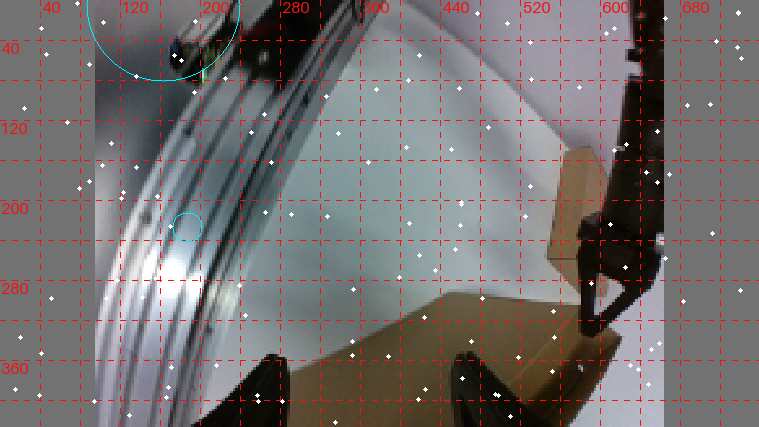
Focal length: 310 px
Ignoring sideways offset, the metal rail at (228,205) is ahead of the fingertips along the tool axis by 7.0 inches.
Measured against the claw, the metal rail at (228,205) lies left.
